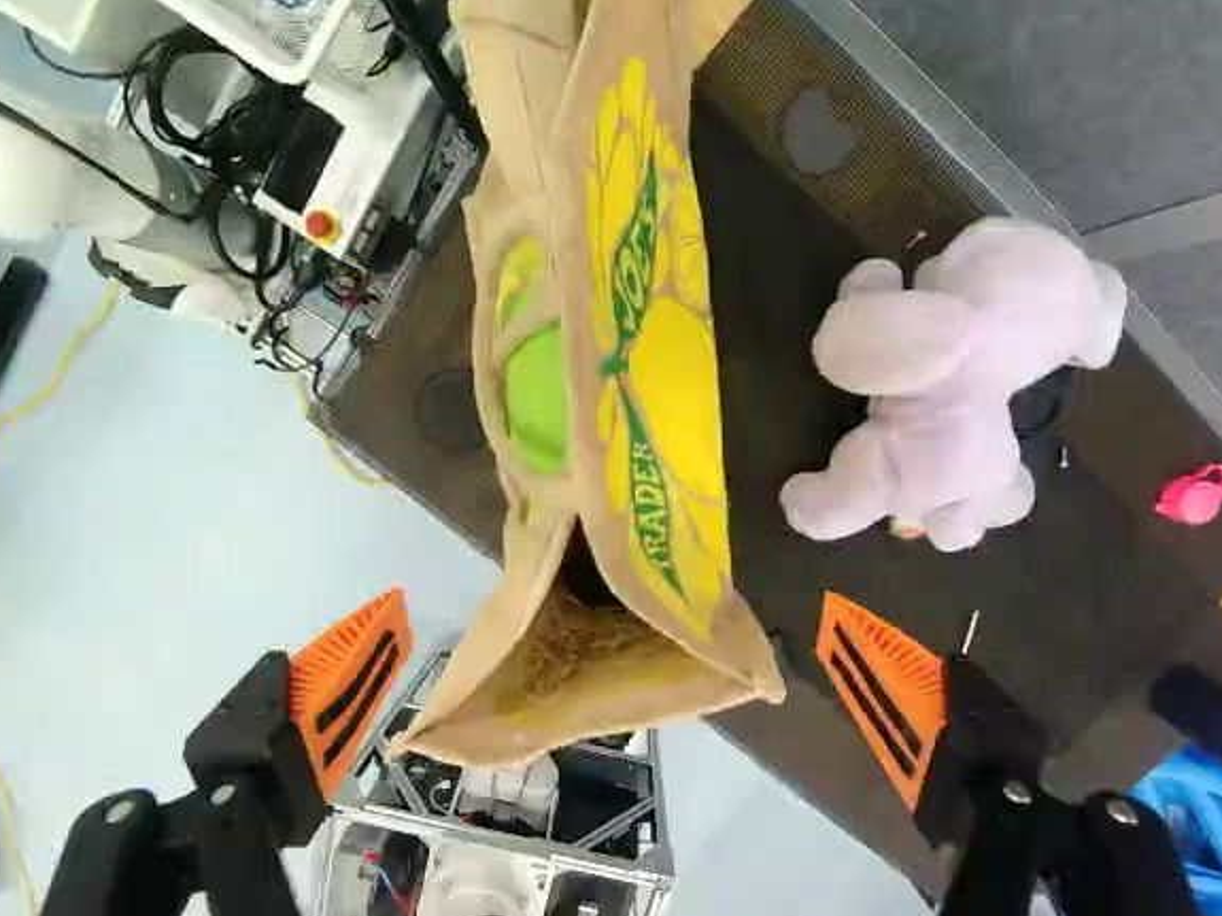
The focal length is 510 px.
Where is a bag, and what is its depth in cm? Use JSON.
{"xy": [591, 324], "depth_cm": 28.0}
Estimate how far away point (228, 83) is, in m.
0.694
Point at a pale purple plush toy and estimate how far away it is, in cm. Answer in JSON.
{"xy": [1012, 304], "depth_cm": 35.0}
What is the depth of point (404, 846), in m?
0.855
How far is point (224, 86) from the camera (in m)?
0.691
